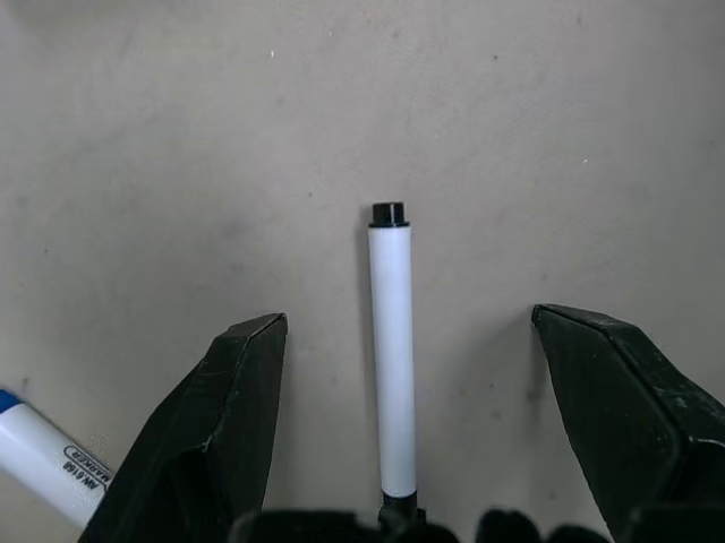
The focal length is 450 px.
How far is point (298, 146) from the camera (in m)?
0.11
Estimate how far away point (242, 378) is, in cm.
7.2
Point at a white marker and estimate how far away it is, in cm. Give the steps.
Location: (394, 351)
Opposite edges: (388, 202), (402, 518)
Apparent size = sqrt((402 - 388)^2 + (518 - 202)^2) = 316 px
True size ≈ 8.0 cm
Depth = focal length * true size / apparent size = 450 * 8.0 / 316 = 11.4 cm
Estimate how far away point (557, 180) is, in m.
0.11
